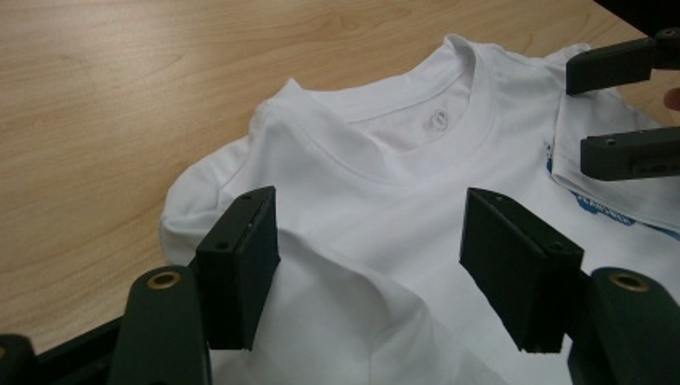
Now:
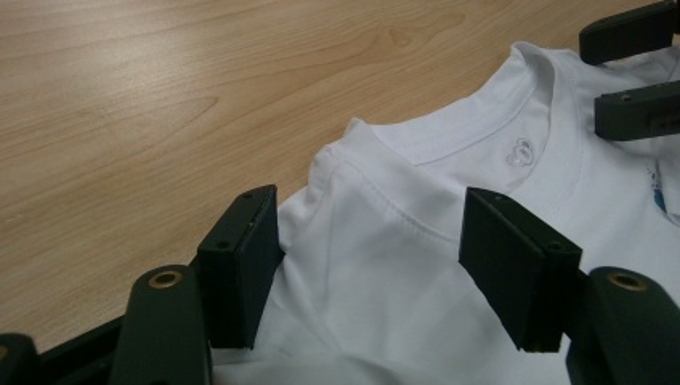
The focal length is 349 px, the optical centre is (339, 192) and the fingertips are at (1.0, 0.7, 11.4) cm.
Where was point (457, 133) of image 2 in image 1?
[384, 102]
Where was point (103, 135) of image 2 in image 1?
[79, 75]
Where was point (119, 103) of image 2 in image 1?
[96, 52]
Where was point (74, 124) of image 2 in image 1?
[56, 64]
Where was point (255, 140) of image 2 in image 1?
[209, 90]
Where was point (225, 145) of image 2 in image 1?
[182, 91]
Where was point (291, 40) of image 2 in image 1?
[251, 17]
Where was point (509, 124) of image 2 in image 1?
[432, 99]
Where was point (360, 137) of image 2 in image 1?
[297, 97]
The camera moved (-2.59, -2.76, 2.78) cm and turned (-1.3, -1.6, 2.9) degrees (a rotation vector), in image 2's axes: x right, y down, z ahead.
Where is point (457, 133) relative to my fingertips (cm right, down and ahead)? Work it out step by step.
In image 1: (384, 102)
Lens distortion: small
With the camera's turn undone = (384, 102) rotated by (1.3, 1.6, -2.9) degrees = (389, 91)
Disparity in x = 389 - 457 = -68 px
Pixels from centre = 389 - 339 = 50 px
Depth = (focal length · move right - pixels from centre · move ahead) / disparity = (349 · (-2.59) - 50 · 2.78) / (-68) = (-903.91 - 139) / (-68) = -1042.91 / (-68) = 15.3 cm
Right of the camera = (x - centre x) · depth / focal length = (457 - 339) · 15.3 / 349 = 5.2 cm
Down from the camera = (y - centre y) · depth / focal length = (133 - 192) · 15.3 / 349 = -2.6 cm
From the fingertips = (right, down, depth) - fingertips = (5.2, -2.6, 15.3) - (1.0, 0.7, 11.4) = (4.2, -3.3, 3.9) cm
Between the fingers? no
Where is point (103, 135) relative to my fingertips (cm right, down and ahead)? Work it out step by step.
In image 1: (79, 75)
Lens distortion: small
With the camera's turn undone = (79, 75) rotated by (1.3, 1.6, -2.9) degrees = (86, 82)
Disparity in y = 82 - 135 = -53 px
Pixels from centre = 82 - 192 = -110 px
Depth = (focal length · move down - pixels from centre · move ahead) / disparity = (349 · (-2.76) - (-110) · 2.78) / (-53) = (-963.24 - (-305.8)) / (-53) = -657.44 / (-53) = 12.4 cm
Right of the camera = (x - centre x) · depth / focal length = (103 - 339) · 12.4 / 349 = -8.4 cm
Down from the camera = (y - centre y) · depth / focal length = (135 - 192) · 12.4 / 349 = -2.0 cm
From the fingertips = (right, down, depth) - fingertips = (-8.4, -2.0, 12.4) - (1.0, 0.7, 11.4) = (-9.4, -2.7, 1.0) cm
Between the fingers? no
